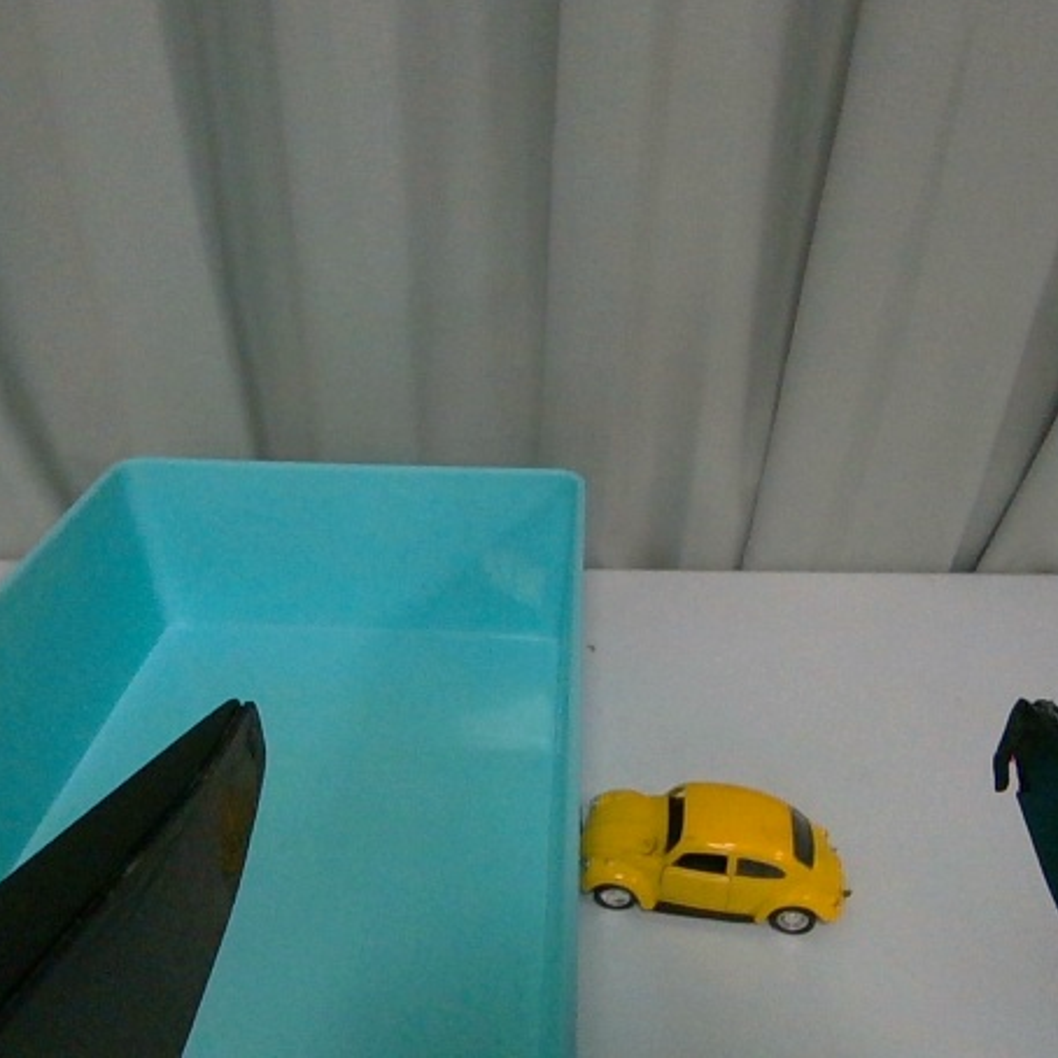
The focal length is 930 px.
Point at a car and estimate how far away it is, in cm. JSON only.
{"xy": [711, 849], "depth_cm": 35.5}
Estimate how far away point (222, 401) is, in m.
0.501
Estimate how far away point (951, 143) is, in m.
0.417
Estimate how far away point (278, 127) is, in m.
0.434
